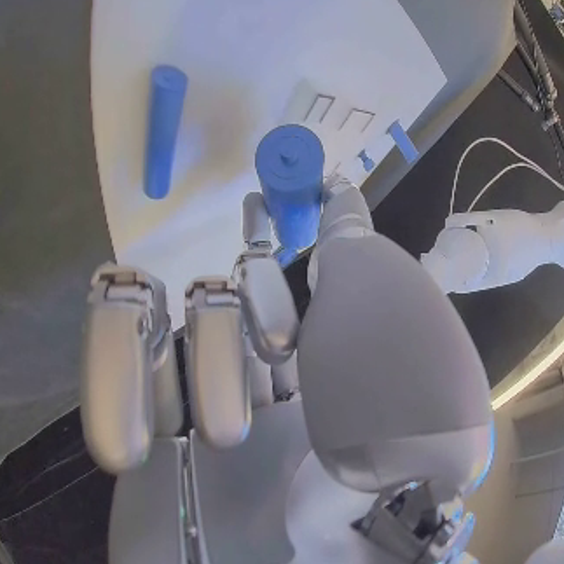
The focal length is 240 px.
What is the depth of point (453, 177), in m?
0.67
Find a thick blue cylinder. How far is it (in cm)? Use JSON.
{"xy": [170, 84], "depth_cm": 6.7}
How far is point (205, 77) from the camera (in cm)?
8.5
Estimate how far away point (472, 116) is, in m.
0.57
